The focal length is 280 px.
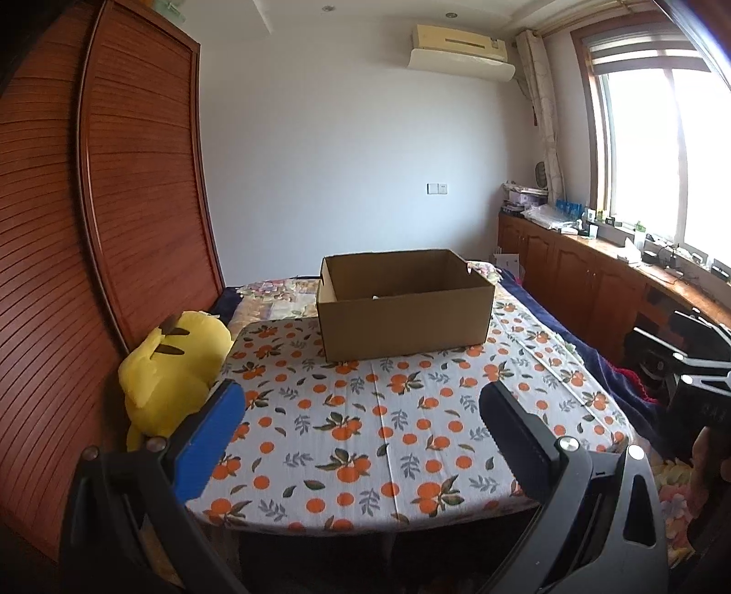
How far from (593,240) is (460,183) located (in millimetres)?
1171

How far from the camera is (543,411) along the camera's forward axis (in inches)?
13.28

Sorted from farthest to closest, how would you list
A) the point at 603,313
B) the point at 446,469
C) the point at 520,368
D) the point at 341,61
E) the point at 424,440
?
1. the point at 341,61
2. the point at 603,313
3. the point at 520,368
4. the point at 424,440
5. the point at 446,469

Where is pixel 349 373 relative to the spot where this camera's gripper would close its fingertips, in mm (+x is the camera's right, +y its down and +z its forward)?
(-22, 85, 334)

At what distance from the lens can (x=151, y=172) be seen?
685 mm

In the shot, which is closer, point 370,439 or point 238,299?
point 370,439

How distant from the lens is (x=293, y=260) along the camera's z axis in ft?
7.439

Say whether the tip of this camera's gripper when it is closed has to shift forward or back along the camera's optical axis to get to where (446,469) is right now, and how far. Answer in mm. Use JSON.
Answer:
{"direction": "forward", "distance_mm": 154}

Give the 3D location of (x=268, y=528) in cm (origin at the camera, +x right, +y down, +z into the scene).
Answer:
(-10.5, 25.1, 22.4)

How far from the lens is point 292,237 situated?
2.182 metres

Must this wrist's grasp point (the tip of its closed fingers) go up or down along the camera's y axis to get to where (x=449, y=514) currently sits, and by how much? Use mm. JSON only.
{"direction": "down", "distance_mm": 196}

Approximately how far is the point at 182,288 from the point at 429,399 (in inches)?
38.21

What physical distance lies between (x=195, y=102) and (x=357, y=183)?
54.23 inches

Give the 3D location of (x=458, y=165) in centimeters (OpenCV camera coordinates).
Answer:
(78.3, -112.6, 201.0)

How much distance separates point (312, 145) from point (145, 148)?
1.459 m

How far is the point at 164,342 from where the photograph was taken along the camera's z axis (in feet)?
1.987

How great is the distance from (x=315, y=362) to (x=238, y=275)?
2.071m

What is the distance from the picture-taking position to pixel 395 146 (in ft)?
6.309

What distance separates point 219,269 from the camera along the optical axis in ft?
4.128

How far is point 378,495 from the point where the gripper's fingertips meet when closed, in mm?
226

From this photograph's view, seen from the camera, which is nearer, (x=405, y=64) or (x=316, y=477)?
(x=316, y=477)

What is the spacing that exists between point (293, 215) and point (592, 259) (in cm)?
211.3

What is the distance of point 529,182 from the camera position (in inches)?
81.86

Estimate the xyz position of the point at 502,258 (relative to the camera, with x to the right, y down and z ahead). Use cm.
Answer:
(114.1, -36.3, 208.0)

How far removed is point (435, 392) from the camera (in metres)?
0.410

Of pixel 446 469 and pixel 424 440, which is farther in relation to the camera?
pixel 424 440

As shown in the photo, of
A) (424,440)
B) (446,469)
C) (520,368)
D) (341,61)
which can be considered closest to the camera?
(446,469)
